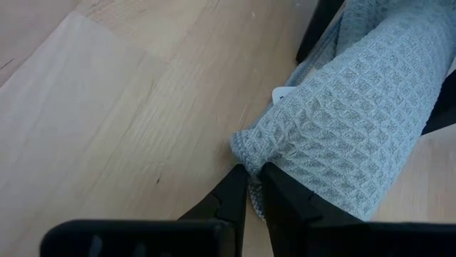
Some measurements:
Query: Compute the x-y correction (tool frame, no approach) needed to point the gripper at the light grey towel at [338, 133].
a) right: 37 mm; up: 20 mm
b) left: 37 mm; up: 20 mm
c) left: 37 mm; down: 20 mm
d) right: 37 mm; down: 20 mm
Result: a) right: 37 mm; up: 20 mm
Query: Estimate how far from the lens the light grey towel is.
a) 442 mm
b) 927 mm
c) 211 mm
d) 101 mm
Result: d) 101 mm
